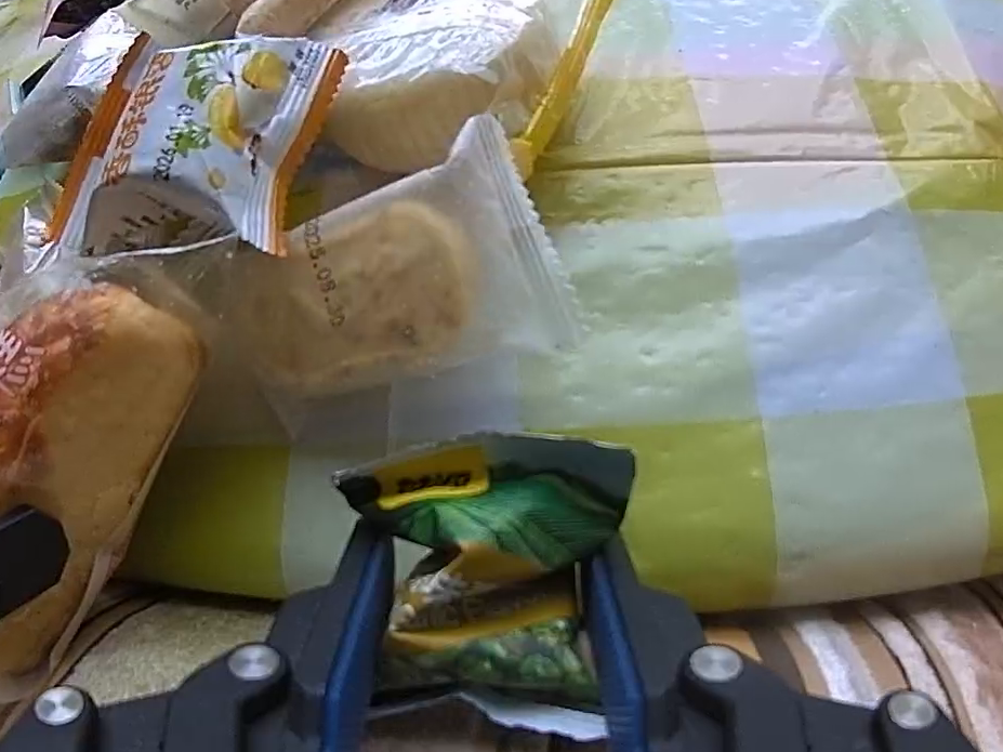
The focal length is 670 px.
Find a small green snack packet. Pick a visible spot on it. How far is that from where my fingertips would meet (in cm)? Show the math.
Where the fingertips would meet: at (494, 553), depth ≈ 12.9 cm
Small green snack packet: at (505, 514), depth ≈ 10.2 cm
Ahead = object depth - fingertip depth = 10.2 - 12.9 = -2.7 cm
Right of the fingertips ≈ 0.2 cm
Down from the fingertips ≈ -1.4 cm
Straight-line distance = √(ahead² + right² + down²) = √((-2.7)² + 0.2² + (-1.4)²) = 3.0 cm
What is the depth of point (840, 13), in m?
0.191
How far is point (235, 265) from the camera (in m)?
0.142
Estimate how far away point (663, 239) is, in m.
0.165
